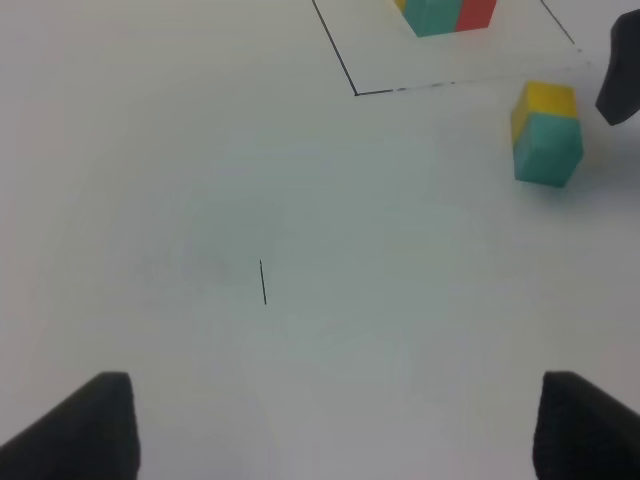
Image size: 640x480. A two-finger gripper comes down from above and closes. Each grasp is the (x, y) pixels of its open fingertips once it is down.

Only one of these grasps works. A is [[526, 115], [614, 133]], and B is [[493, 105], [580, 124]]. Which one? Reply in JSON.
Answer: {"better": "B", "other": "finger_hits_object"}

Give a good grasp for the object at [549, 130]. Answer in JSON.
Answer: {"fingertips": [[492, 133], [588, 153]]}

